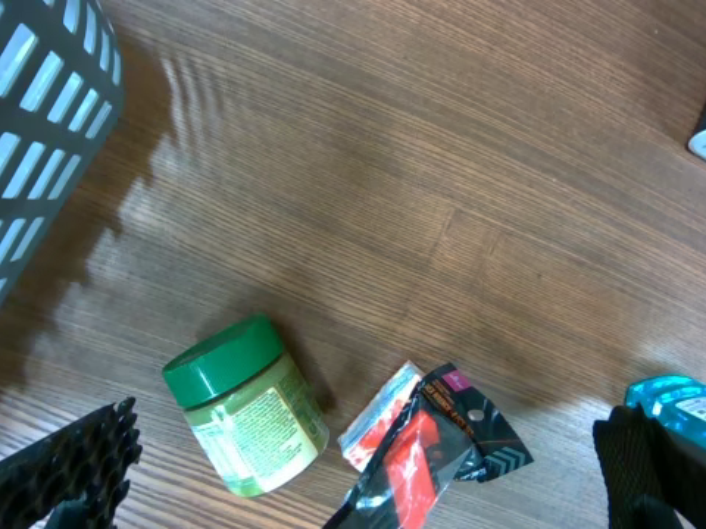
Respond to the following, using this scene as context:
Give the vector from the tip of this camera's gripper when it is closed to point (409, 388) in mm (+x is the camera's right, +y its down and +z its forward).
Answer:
(33, 42, 197)

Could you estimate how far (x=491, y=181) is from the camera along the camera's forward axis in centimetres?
32.5

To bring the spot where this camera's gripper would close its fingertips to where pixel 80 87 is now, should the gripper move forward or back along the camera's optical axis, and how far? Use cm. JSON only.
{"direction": "forward", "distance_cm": 10.9}

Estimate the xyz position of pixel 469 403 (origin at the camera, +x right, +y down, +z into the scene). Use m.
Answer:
(0.071, 0.084, 0.287)

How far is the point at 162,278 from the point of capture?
0.300m

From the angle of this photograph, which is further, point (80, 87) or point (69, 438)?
point (80, 87)

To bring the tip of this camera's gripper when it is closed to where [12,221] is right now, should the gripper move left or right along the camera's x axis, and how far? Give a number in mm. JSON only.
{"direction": "left", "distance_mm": 151}

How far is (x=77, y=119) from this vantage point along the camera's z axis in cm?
21.8

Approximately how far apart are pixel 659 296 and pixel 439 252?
0.576ft

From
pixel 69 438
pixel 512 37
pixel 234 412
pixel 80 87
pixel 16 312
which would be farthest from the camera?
pixel 512 37

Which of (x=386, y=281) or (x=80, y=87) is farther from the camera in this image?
(x=386, y=281)

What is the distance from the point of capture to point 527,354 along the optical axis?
33.7cm

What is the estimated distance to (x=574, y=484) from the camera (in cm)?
34.8

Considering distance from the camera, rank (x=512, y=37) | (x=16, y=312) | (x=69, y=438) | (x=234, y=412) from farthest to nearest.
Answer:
(x=512, y=37) > (x=16, y=312) > (x=234, y=412) > (x=69, y=438)

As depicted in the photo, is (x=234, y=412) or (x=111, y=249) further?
(x=111, y=249)

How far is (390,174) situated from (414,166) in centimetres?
1.7

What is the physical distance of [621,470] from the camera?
0.087 meters

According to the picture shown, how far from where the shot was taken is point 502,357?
33.4 cm

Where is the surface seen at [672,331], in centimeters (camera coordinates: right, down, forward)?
(24.2, 5.1, 35.2)

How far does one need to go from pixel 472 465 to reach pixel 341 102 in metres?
0.243

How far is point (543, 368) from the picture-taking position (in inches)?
13.35

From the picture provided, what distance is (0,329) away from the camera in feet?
0.950

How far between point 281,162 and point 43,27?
0.516ft

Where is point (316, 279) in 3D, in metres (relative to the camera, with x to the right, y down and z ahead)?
(-0.023, 0.010, 0.313)

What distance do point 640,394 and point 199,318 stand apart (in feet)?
1.030

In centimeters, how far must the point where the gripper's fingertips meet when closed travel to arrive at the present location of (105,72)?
21.0
